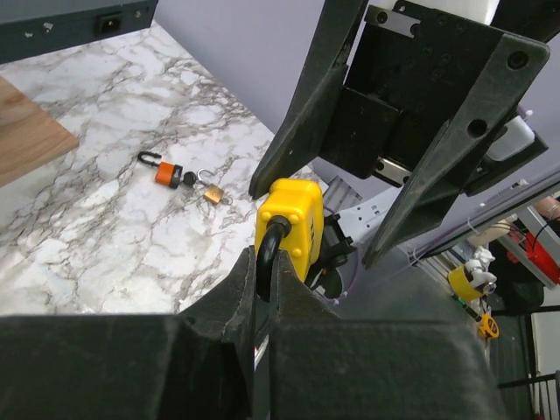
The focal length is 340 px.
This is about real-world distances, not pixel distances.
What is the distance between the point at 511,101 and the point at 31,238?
1.869 feet

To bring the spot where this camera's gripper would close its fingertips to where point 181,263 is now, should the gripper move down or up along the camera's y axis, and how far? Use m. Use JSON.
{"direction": "down", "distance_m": 0.065}

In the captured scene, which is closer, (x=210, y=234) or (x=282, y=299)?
(x=282, y=299)

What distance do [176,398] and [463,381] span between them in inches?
1.20

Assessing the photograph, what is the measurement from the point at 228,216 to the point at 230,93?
392 millimetres

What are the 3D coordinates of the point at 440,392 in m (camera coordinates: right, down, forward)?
(0.014, 0.016, 0.030)

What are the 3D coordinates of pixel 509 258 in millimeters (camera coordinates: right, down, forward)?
(887, 173, 1324)

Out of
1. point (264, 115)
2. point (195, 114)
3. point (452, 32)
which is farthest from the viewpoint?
point (264, 115)

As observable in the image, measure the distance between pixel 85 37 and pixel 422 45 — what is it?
0.333m

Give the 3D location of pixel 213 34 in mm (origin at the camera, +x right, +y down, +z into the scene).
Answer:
(-173, -449, 851)

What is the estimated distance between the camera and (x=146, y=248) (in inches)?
22.03

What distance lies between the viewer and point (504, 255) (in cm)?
139.5

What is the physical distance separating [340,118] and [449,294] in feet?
2.830

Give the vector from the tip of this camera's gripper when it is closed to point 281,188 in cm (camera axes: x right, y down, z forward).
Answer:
(0.6, -3.2, 2.4)

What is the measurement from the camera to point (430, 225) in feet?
0.632

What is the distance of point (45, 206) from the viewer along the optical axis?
511mm

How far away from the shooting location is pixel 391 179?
0.219 m

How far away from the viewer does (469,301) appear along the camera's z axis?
0.929 meters

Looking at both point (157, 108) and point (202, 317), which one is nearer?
point (202, 317)

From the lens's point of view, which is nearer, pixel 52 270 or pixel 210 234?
pixel 52 270

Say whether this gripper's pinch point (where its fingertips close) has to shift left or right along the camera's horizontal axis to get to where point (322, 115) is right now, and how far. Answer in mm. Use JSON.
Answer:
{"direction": "right", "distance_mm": 30}

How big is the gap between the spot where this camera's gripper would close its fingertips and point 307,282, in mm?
536

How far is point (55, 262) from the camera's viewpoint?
1.577ft

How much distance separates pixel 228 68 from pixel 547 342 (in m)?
2.808

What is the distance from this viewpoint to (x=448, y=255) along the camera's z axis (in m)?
1.000

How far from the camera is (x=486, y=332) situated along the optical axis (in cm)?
89.8

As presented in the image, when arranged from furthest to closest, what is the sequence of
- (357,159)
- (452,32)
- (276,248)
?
(357,159), (452,32), (276,248)
